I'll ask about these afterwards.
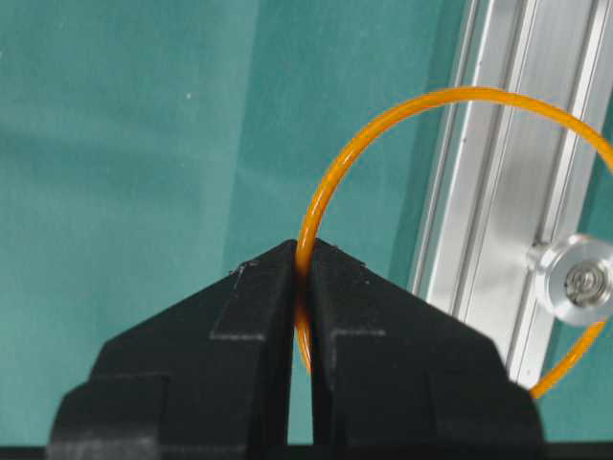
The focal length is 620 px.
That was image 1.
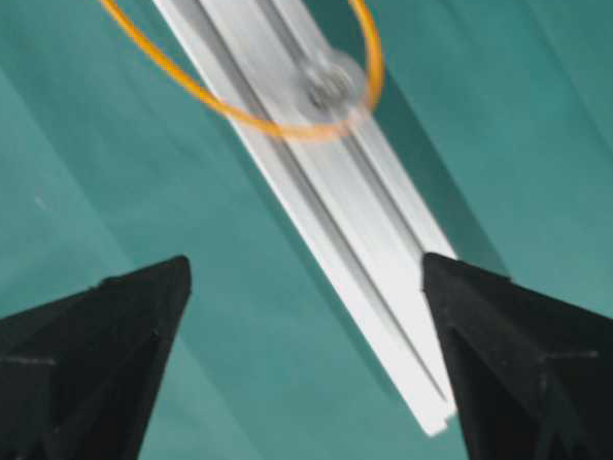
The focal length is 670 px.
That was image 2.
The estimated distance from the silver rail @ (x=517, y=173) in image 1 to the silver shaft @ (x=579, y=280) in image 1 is 52 mm.
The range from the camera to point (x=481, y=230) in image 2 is 365 mm.
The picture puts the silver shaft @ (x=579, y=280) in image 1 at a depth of 233 mm.
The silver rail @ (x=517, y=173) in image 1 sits 259 mm from the camera.
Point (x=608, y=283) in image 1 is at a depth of 232 mm.
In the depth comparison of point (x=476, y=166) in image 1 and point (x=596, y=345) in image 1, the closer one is point (x=476, y=166) in image 1.
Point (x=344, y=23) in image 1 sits 263 mm from the camera.
